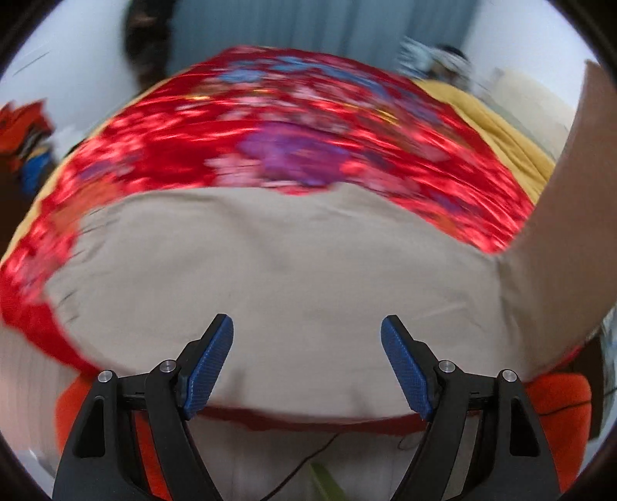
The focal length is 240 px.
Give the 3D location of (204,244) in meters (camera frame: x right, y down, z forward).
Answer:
(-0.103, -0.013, 0.224)

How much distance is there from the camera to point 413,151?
46.2cm

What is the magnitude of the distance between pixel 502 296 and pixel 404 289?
19.8cm

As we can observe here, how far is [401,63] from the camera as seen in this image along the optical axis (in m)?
1.695

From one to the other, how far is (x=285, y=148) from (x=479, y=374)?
16.86 inches

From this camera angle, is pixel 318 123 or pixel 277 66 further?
pixel 277 66

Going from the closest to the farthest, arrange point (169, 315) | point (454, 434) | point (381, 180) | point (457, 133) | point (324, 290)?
1. point (454, 434)
2. point (169, 315)
3. point (324, 290)
4. point (381, 180)
5. point (457, 133)

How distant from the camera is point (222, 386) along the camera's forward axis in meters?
0.159

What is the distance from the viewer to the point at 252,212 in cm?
25.8

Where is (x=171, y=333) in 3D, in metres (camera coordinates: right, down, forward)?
(-0.113, 0.064, 0.168)

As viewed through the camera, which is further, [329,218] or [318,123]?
[318,123]

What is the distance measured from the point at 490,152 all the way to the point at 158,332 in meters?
1.064

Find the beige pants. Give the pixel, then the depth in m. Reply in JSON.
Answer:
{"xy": [277, 269], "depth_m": 0.227}

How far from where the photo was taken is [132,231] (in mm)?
212

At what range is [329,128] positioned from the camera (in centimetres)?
42.8

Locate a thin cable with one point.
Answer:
(308, 459)

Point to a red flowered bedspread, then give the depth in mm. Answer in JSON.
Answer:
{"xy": [293, 127], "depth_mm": 399}

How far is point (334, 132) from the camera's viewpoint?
1.388 ft

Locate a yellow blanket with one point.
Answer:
[498, 127]

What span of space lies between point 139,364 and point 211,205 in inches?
7.23

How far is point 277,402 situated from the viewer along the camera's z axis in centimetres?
16.1
